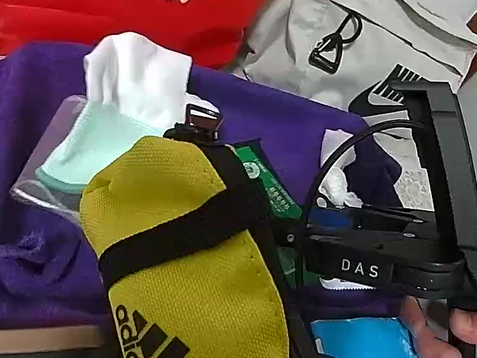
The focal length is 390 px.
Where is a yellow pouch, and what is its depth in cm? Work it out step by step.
Position in the image: (174, 219)
Edge pixels: (119, 335), (284, 313)
Apparent size = sqrt((284 - 119)^2 + (335 - 313)^2) = 166 px
Physical size ≈ 4.3 cm
Distance = focal length * physical size / apparent size = 390 * 4.3 / 166 = 10.1 cm
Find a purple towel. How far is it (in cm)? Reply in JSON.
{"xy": [36, 276], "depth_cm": 18.6}
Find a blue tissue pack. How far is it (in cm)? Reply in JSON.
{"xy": [374, 348], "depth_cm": 21.3}
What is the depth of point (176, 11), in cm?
28.0
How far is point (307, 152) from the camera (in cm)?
35.4
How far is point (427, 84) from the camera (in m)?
0.161
